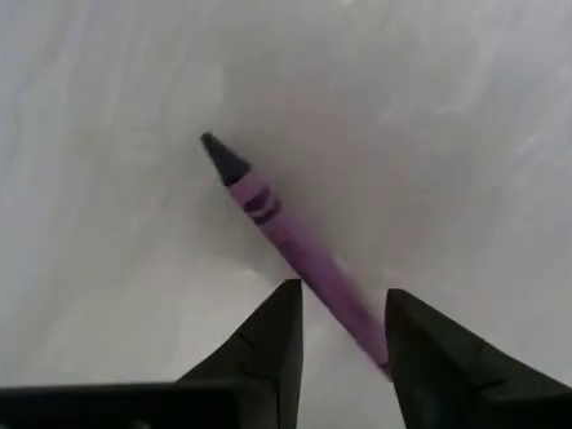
Operator: Ignoring left-right and up-down, how far ahead of the fingers along the tool axis is the purple crayon (inches)?
Robot: 0.4
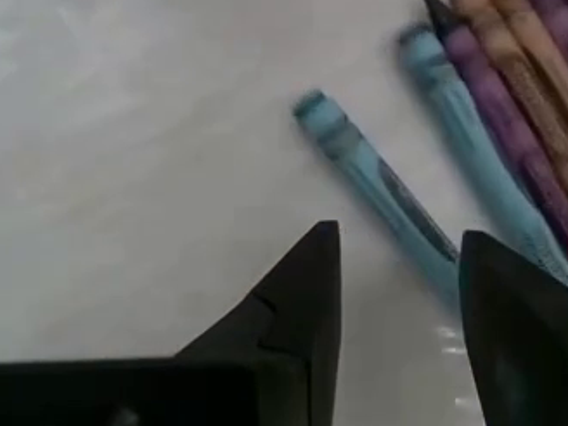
Operator: Ignoring left-right and up-down, how far ahead of the fingers along the tool axis is the lone blue crayon at pixel column 374, row 179 (inches)?
Robot: 0.8
